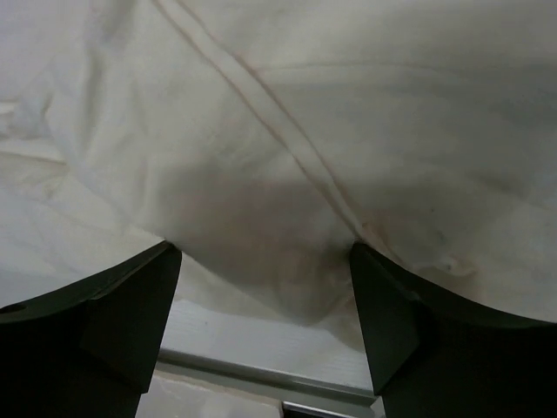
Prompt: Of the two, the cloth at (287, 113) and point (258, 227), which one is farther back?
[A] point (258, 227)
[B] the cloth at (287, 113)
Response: [A] point (258, 227)

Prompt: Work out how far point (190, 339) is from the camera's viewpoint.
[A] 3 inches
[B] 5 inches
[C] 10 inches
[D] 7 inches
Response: [C] 10 inches

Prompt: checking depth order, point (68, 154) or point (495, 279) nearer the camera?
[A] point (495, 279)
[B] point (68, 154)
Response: [A] point (495, 279)

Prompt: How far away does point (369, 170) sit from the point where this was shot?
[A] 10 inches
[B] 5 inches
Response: [B] 5 inches

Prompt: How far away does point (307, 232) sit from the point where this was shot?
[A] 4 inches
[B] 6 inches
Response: [B] 6 inches

